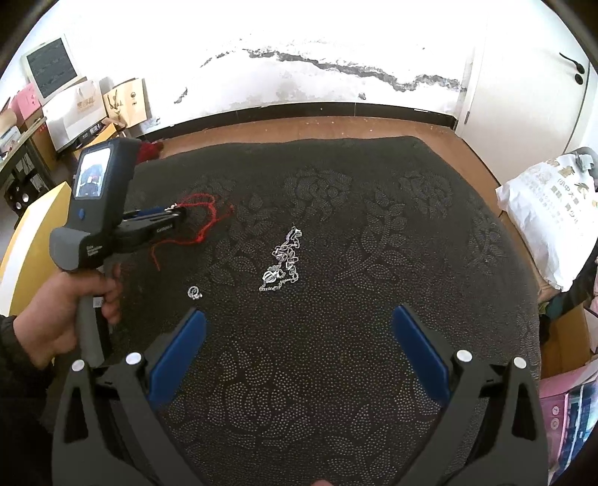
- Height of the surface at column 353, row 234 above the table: 0.0 cm.
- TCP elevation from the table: 7.6 cm.
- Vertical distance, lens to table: 20.3 cm.
